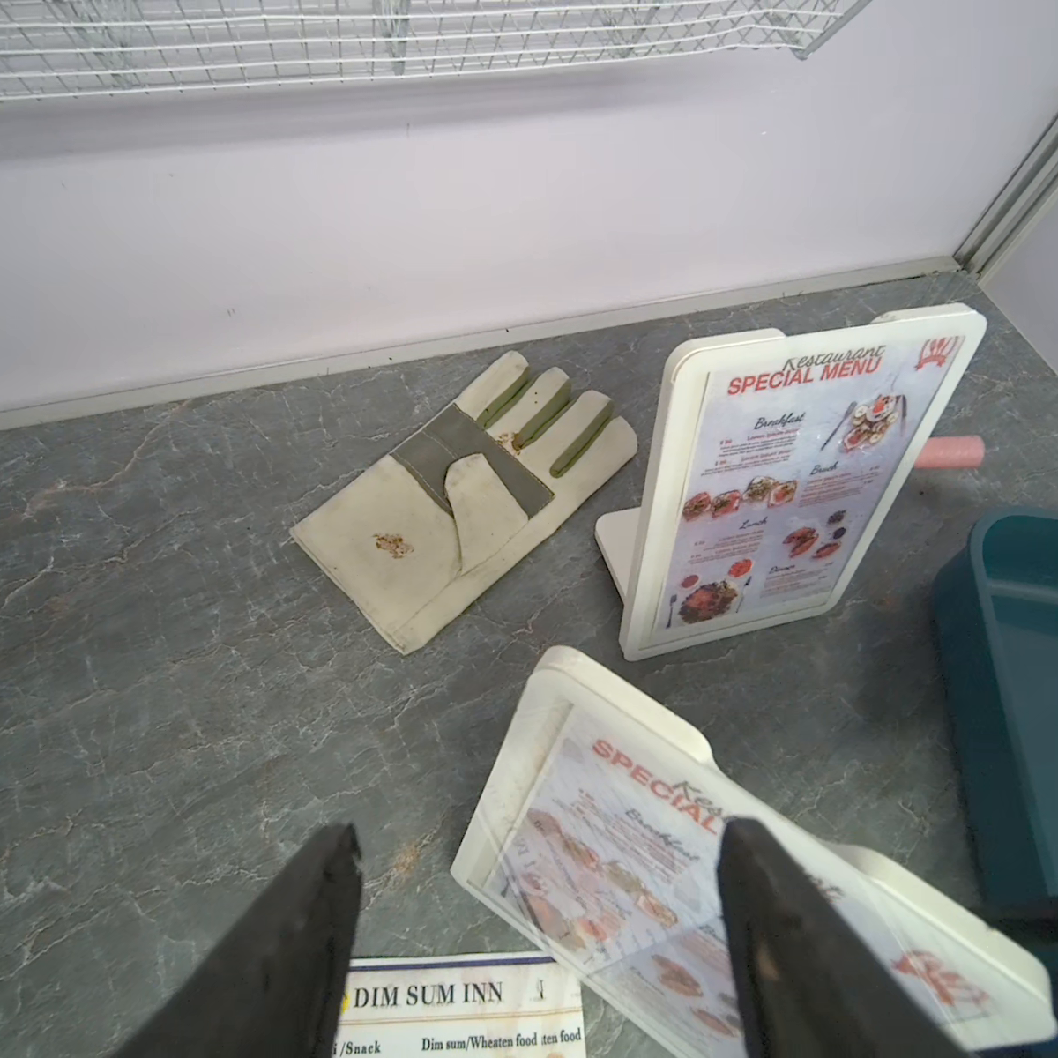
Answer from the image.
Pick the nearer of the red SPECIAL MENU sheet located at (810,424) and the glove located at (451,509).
red SPECIAL MENU sheet
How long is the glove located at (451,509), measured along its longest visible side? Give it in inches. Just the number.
9.5
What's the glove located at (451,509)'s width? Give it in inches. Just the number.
5.1
